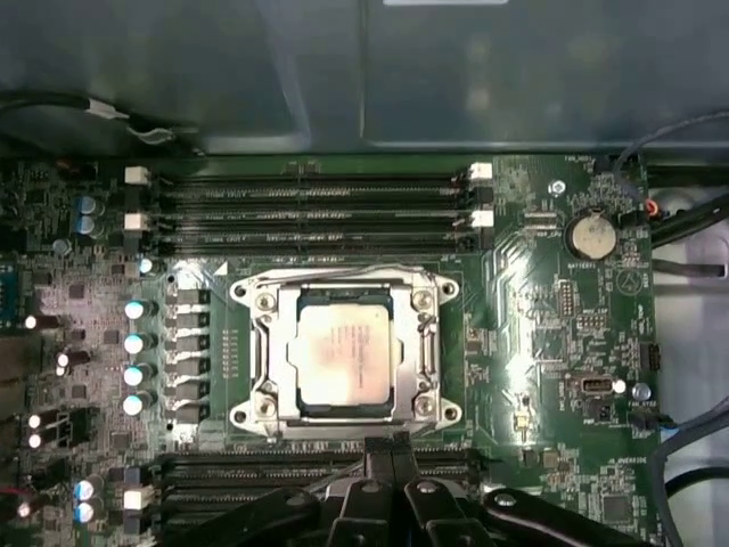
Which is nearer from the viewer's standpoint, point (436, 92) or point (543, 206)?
point (436, 92)

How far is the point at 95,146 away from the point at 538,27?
0.593 ft

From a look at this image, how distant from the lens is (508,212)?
8.21 inches

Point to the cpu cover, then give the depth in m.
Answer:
[347,357], 0.195 m

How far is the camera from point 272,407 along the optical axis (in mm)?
196

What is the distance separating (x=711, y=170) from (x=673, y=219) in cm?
3.7

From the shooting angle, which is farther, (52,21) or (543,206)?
(543,206)

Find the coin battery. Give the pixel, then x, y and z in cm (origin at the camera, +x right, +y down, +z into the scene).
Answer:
(592, 238), at (10.4, -1.8, 20.2)

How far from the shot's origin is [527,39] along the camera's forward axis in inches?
4.83

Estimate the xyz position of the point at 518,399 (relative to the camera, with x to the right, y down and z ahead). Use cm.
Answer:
(7.1, 5.5, 20.3)

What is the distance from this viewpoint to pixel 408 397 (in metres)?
0.195

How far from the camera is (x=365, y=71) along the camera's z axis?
0.140m

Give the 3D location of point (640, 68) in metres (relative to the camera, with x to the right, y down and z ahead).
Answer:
(0.086, -0.065, 0.138)

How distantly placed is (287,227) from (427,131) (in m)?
0.074

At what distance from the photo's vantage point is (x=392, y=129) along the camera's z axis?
186 millimetres

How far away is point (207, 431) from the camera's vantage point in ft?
0.656

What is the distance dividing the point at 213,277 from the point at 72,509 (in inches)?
4.70

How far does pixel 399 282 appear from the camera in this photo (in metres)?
0.201
